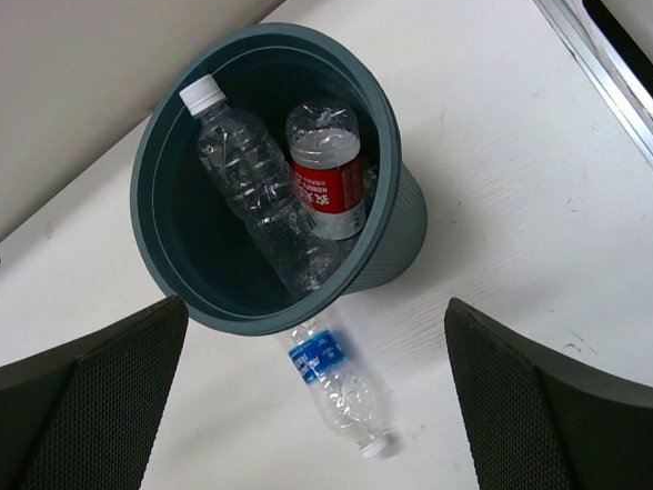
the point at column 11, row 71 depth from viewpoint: 22 in
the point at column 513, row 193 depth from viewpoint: 19 in
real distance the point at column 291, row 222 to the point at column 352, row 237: 3 in
